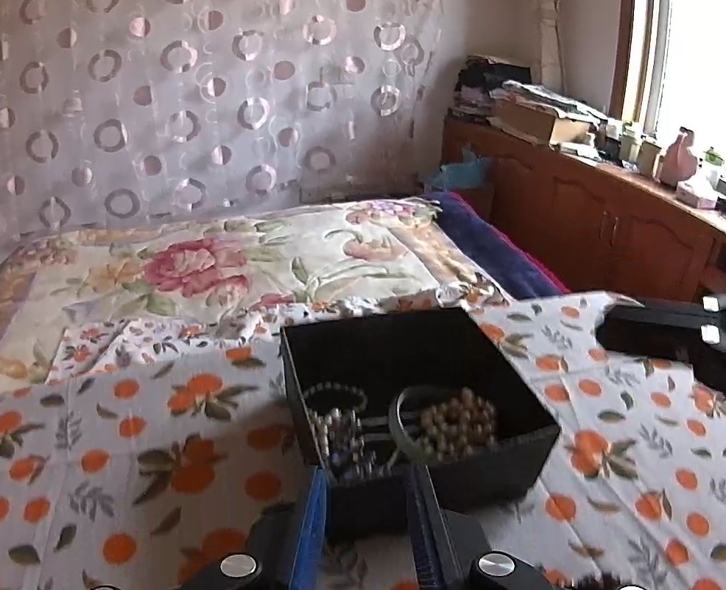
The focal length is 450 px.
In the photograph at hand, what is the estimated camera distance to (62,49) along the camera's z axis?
139.7 centimetres

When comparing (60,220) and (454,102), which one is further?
(454,102)

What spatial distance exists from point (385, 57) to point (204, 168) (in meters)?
0.98

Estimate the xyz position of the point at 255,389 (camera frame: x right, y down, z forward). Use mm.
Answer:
(-78, 66, 315)

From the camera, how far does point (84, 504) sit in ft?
0.70

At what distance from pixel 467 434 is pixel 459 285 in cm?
69.2

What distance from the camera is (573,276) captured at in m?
1.61

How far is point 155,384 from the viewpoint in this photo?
1.027 feet

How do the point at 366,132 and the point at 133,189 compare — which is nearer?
the point at 133,189

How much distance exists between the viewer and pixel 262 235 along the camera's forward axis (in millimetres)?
1243

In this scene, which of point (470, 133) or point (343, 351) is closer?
point (343, 351)

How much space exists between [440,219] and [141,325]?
37.25 inches

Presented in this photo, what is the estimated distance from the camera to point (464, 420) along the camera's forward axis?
260 mm

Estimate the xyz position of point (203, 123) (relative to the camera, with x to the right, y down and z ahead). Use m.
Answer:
(-0.698, -0.784, 1.835)

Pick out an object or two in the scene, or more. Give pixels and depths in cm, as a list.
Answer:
- floral quilt (221,264): 109.6 cm
- wooden cabinet (626,219): 134.6 cm
- black open box (523,448): 20.9 cm

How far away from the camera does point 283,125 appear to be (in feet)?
6.50

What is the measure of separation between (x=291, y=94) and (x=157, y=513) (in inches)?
79.31

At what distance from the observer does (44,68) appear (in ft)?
4.59
